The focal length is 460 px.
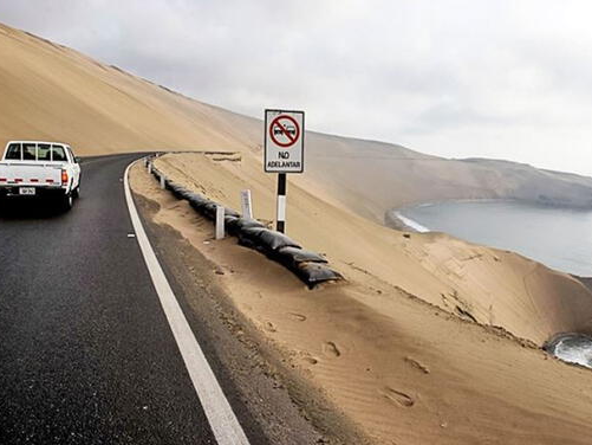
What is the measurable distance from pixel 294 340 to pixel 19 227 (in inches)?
290

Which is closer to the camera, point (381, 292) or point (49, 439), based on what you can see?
point (49, 439)

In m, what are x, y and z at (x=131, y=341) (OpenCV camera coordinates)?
(-1.56, 1.13, 4.40)

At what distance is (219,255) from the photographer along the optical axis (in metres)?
8.70

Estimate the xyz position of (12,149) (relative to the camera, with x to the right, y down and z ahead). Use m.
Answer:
(-7.84, -2.01, 12.84)

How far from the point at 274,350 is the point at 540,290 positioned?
40.3m

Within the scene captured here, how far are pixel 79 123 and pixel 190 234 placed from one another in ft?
176

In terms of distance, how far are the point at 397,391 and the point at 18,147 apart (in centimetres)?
1286

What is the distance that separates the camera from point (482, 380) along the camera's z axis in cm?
429

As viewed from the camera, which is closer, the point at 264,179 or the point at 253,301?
the point at 253,301

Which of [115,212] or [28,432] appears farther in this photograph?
[115,212]

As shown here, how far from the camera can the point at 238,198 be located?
100 feet

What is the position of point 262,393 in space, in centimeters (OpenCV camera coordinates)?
(-26, 136, 365)

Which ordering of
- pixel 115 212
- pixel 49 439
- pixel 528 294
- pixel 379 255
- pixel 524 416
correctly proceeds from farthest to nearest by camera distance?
pixel 528 294
pixel 379 255
pixel 115 212
pixel 524 416
pixel 49 439

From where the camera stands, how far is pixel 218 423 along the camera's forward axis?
124 inches

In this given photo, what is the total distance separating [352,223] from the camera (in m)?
38.4

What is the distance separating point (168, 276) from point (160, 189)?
1331 cm

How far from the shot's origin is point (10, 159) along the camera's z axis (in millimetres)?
12857

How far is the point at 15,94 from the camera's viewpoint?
50080 millimetres

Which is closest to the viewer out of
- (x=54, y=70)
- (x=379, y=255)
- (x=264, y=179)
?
(x=379, y=255)

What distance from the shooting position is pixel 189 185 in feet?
80.2

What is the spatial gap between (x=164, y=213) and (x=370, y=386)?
10.2m

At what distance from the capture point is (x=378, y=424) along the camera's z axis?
11.4 ft
